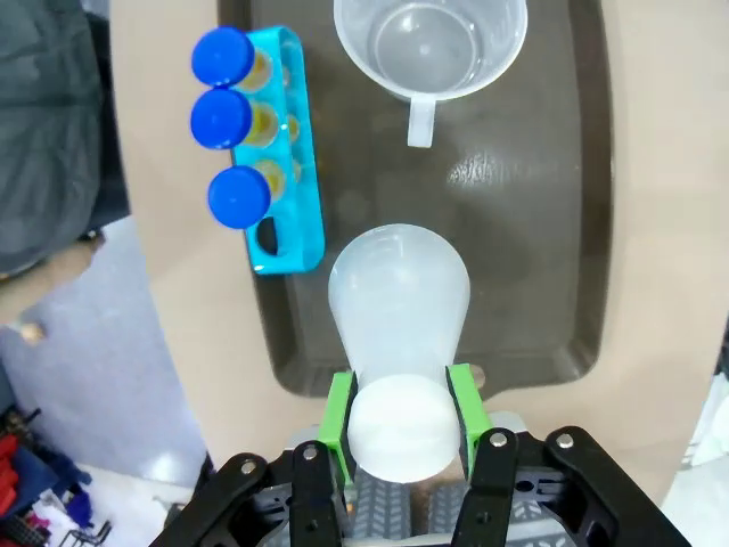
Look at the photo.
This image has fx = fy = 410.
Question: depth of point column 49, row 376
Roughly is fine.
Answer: about 170 cm

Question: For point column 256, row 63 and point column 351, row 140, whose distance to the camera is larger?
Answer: point column 351, row 140

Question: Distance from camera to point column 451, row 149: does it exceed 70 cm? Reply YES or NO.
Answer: NO

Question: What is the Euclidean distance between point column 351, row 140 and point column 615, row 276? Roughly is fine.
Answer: about 26 cm

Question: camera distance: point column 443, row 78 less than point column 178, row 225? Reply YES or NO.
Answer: YES

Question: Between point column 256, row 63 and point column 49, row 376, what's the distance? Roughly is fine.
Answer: about 228 cm

